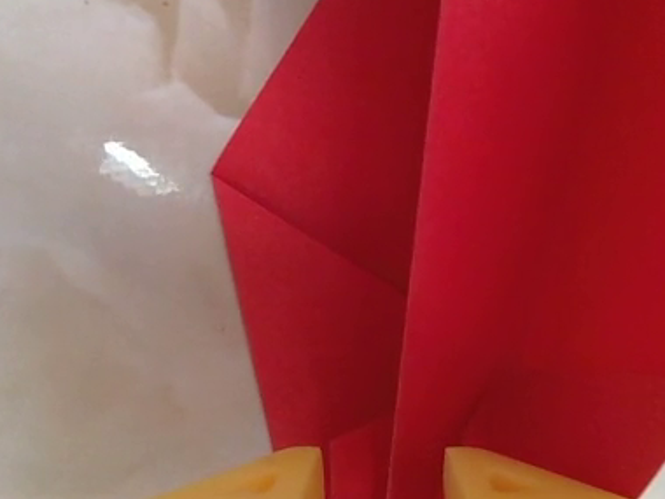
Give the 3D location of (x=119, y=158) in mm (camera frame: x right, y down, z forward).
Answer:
(-27, -12, 90)

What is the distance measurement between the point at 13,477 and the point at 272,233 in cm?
4.7

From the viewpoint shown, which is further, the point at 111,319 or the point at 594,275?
the point at 594,275

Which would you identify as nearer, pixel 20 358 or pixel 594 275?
pixel 20 358

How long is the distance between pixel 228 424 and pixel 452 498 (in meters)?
0.038

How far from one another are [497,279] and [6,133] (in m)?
0.072

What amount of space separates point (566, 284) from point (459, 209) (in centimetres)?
2.8

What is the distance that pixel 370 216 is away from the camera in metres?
0.103

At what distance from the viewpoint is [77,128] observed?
8.7 cm

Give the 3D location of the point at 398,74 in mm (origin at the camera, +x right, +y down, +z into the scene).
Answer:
(10, -26, 99)

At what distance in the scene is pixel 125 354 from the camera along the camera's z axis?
0.097 metres

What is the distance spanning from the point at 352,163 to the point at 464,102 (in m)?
0.019

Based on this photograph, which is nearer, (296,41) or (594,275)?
(296,41)

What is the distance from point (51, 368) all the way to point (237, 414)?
2.7cm

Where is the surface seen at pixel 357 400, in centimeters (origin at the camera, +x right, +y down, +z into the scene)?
(0.4, 2.3, 10.8)

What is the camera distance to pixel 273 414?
0.107 m

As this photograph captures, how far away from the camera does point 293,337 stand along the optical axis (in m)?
0.104

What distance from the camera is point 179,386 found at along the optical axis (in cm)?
10.1

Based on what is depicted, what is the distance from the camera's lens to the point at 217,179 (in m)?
0.095

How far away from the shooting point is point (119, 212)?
0.300ft

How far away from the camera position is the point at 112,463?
0.100m
